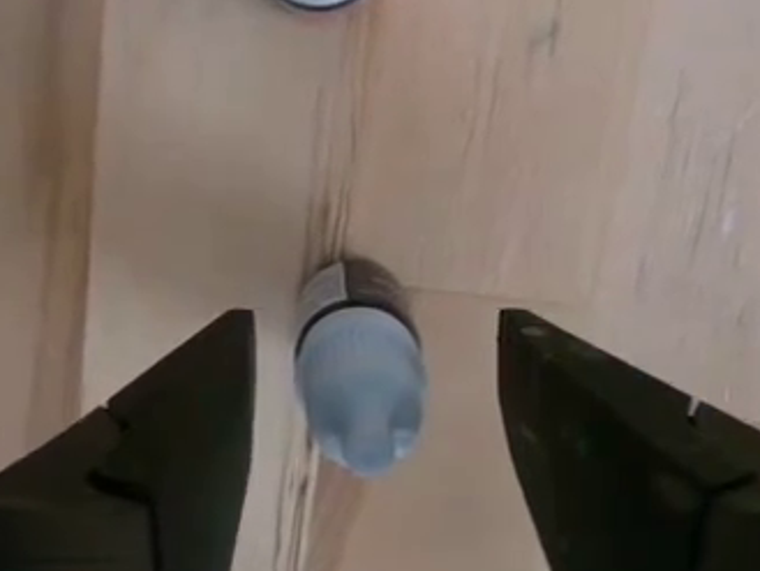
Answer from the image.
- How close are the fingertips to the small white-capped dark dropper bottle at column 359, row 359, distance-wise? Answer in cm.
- 1.5 cm
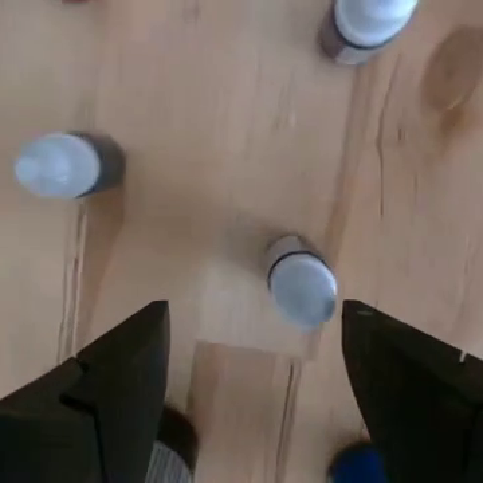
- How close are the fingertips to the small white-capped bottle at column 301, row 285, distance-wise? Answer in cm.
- 1.4 cm
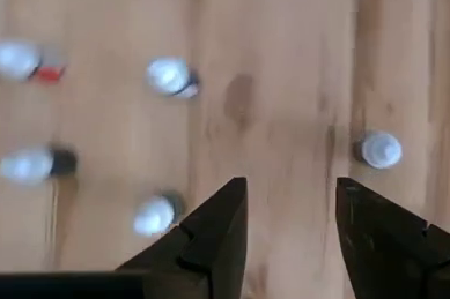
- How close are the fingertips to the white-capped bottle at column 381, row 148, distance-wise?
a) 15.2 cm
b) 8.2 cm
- b)
